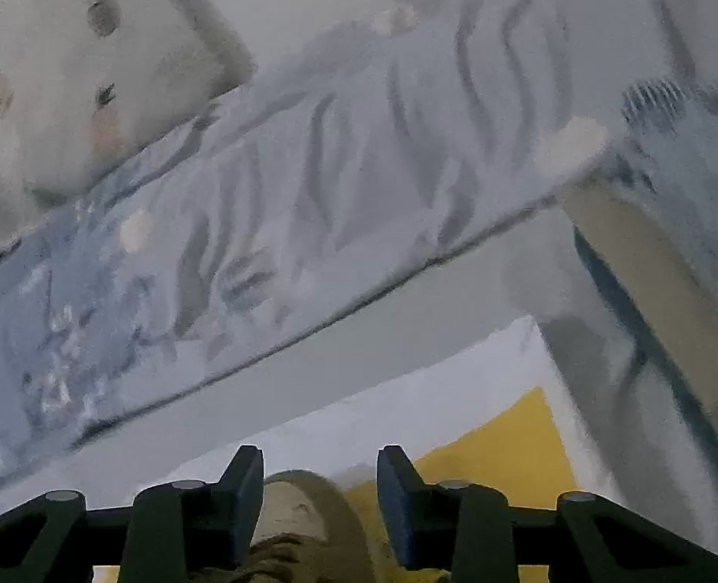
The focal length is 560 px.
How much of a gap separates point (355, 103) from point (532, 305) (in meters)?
0.505

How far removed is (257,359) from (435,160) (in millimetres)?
348

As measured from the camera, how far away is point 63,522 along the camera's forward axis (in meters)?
0.074

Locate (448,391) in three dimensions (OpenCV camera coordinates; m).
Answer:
(0.058, 0.064, 0.362)

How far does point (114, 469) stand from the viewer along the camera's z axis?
0.533m

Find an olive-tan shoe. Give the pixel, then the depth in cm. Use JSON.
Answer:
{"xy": [307, 538], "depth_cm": 25.8}

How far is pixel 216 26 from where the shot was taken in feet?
3.886

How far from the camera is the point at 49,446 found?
0.669m

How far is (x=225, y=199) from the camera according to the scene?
84.6cm

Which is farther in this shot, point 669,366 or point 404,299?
point 404,299

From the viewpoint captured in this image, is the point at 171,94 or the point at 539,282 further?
the point at 171,94

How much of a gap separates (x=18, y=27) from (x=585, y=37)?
4.125 ft

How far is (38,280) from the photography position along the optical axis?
1082 millimetres

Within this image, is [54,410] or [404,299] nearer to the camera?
[404,299]

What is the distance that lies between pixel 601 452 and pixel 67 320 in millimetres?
939

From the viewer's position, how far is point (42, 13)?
1114 millimetres

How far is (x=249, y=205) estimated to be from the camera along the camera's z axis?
83.0cm

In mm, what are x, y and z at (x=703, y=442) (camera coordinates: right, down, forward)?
(171, 71, 238)
